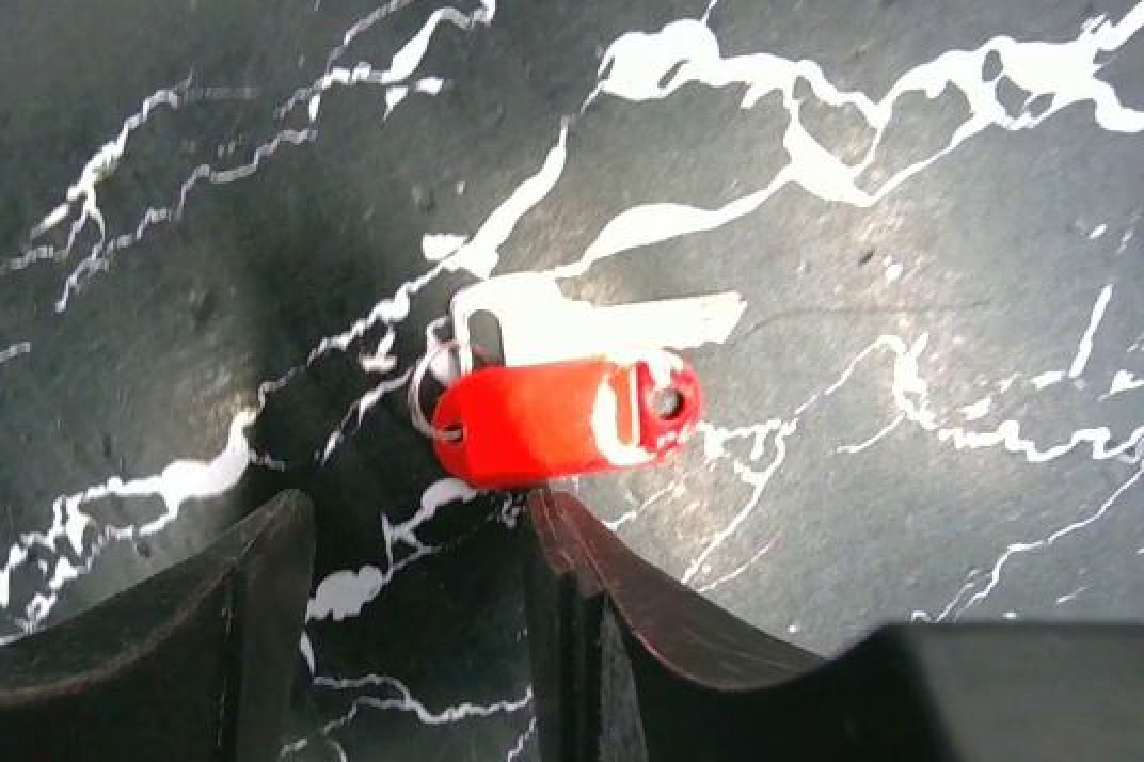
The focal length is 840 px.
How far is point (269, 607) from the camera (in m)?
0.108
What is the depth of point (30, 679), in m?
0.067
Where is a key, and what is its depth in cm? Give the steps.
Pixel: (543, 327)
Opposite edges: (453, 320), (739, 320)
Apparent size = 739 − 453 = 286 px
True size ≈ 5.2 cm
Distance from the camera = focal length × true size ÷ apparent size = 840 × 5.2 ÷ 286 = 15.3 cm
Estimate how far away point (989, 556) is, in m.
0.163
